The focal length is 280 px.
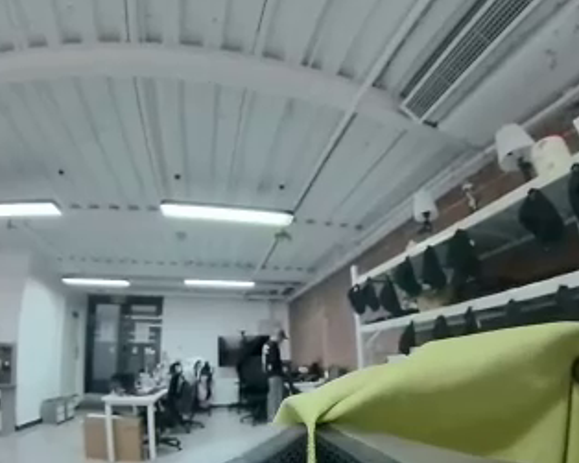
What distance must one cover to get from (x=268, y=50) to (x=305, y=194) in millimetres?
1610

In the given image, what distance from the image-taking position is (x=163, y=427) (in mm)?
2734

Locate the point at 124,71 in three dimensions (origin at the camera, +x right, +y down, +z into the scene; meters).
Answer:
(-0.917, -0.933, 1.408)

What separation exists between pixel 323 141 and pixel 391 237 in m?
1.368

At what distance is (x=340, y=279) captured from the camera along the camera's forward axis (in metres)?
4.179

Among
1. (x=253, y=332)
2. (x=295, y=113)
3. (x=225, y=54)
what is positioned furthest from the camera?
(x=253, y=332)

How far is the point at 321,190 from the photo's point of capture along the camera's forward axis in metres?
2.987

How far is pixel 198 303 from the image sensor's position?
17.428 feet

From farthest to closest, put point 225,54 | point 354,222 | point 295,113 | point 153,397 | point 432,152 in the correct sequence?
point 354,222, point 153,397, point 432,152, point 295,113, point 225,54

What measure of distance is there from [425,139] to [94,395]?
7.012 m

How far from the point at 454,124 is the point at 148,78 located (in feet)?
6.515

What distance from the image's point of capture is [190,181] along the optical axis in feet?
8.990

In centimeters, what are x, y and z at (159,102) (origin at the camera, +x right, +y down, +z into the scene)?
(-91.2, -93.9, 188.0)

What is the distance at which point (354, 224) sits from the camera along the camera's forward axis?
3709 millimetres

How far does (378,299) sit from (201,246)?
300.4 cm

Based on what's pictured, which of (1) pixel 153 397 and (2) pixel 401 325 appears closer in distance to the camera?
(2) pixel 401 325

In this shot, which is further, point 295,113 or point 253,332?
point 253,332

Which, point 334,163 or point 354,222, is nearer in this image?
point 334,163

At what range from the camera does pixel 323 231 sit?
3.868 metres

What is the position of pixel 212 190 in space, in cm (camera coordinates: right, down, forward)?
(-79.1, -43.2, 290.5)

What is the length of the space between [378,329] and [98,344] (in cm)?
573.7

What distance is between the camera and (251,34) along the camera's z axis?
1502mm

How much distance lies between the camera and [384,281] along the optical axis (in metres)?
2.072
